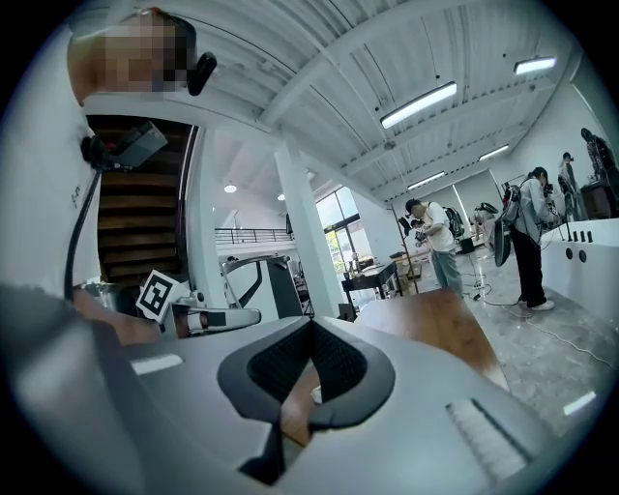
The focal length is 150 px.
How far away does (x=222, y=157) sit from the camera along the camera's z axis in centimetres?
367.7

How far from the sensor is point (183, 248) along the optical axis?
1.939 m

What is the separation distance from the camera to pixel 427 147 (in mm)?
2270

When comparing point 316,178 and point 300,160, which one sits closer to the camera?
point 300,160

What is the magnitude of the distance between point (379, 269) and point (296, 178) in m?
1.439

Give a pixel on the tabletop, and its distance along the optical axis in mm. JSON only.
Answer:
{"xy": [436, 325], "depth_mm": 430}

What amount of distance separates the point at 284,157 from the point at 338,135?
1020 mm

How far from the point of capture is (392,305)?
31.97 inches

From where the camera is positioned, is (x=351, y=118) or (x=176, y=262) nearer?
(x=351, y=118)

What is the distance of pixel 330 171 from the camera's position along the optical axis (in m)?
2.338

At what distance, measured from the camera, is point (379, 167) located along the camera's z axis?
292.9 centimetres

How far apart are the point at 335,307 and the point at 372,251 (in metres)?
5.035

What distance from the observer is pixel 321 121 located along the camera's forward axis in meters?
1.566

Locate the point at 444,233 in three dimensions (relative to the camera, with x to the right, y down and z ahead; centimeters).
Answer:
(159.6, -14.1, 139.7)

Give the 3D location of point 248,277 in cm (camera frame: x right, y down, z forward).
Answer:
(-57.7, 29.8, 125.0)

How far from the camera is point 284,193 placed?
1.517m

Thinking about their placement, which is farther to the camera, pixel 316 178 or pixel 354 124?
pixel 316 178

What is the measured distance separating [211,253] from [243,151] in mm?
4276
